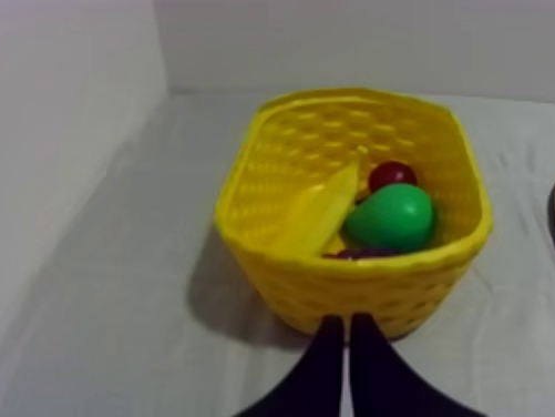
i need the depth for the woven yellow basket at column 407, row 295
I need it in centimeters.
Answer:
26.2 cm
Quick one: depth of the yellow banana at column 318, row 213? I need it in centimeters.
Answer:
37.6 cm
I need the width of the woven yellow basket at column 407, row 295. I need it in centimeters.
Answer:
18.0 cm
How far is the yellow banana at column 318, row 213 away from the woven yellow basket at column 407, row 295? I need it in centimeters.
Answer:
13.9 cm
